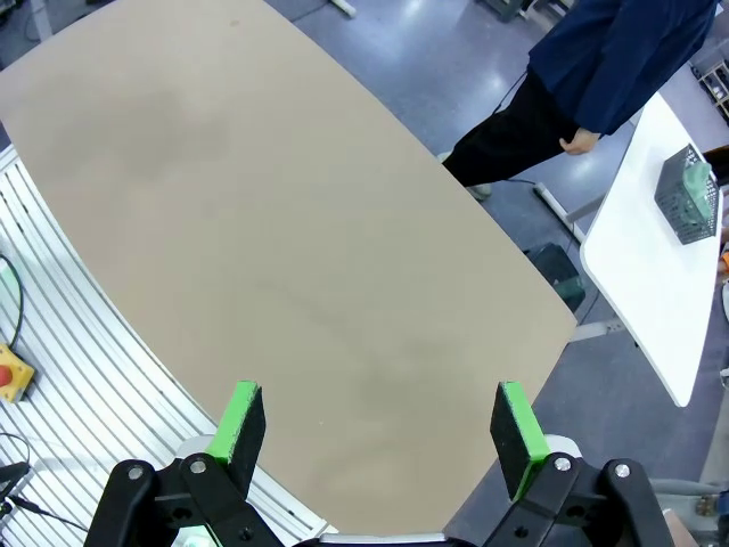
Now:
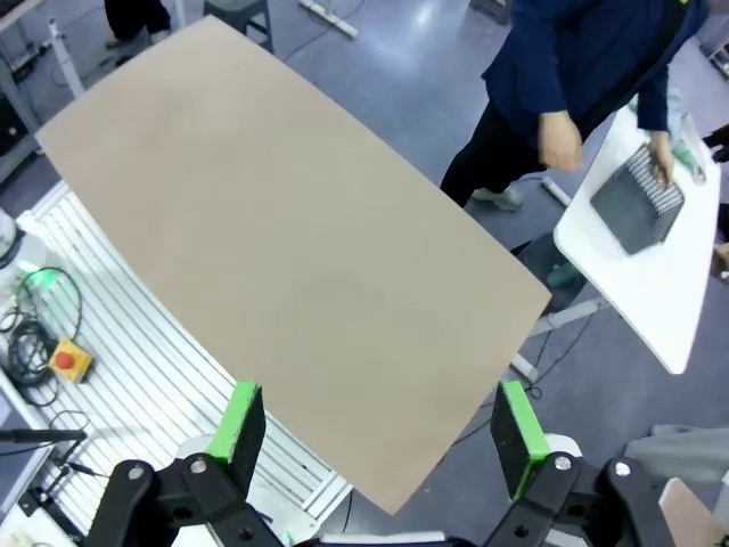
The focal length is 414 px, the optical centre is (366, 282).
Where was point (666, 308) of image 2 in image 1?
[678, 337]
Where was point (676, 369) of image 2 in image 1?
[682, 402]
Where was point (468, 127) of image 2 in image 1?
[465, 121]
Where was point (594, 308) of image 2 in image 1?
[601, 331]
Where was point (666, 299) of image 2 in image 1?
[678, 327]
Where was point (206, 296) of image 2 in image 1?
[178, 306]
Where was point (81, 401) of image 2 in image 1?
[22, 424]
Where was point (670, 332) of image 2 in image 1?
[680, 362]
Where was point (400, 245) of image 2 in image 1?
[422, 254]
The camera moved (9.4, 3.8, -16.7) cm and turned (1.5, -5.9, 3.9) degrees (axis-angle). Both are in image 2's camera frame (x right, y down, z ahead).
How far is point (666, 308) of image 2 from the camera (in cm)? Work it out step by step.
Same point in image 1: (678, 337)
Lens distortion: too large to triangulate
Depth ≈ 99.2 cm
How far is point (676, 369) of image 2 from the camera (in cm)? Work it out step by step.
Same point in image 1: (682, 402)
Lens distortion: too large to triangulate
Depth ≈ 93.6 cm
